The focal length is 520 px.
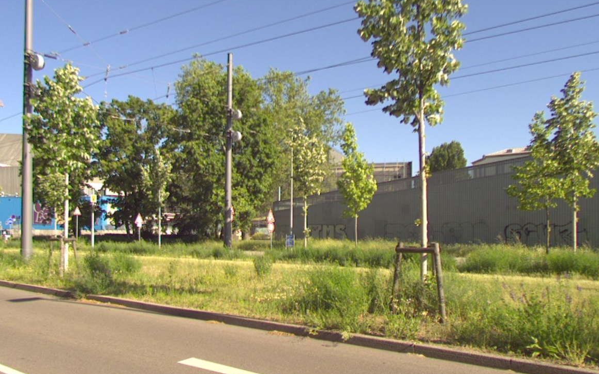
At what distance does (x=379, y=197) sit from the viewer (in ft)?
142

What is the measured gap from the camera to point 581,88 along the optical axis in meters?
16.7

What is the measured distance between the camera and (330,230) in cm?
4611

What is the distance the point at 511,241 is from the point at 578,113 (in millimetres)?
21179

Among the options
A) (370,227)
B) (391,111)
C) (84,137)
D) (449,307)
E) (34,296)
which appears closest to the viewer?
(449,307)

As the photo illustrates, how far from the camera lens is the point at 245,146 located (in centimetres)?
4816

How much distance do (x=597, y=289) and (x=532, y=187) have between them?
2015 cm

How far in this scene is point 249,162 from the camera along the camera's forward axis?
153 ft

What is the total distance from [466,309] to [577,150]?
35.9 ft

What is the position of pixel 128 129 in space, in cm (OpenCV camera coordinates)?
(-1770, -580, 5245)

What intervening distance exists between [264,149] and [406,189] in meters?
13.5

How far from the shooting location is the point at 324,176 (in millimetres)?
22130

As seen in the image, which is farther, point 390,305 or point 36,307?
point 36,307

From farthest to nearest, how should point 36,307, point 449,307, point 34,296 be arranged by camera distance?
point 34,296 → point 36,307 → point 449,307

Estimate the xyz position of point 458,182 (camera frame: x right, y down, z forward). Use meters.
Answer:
(11.56, -0.31, 39.05)

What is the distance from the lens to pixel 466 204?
1520 inches

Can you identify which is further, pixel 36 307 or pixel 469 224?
pixel 469 224

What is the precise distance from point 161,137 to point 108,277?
51.0 m

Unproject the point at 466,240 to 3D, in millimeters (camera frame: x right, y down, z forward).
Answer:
(12010, 3850, 38371)

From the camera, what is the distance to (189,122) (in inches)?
1946

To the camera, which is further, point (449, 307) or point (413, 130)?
point (413, 130)

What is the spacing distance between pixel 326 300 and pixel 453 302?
5.80 ft

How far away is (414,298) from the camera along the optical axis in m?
7.35
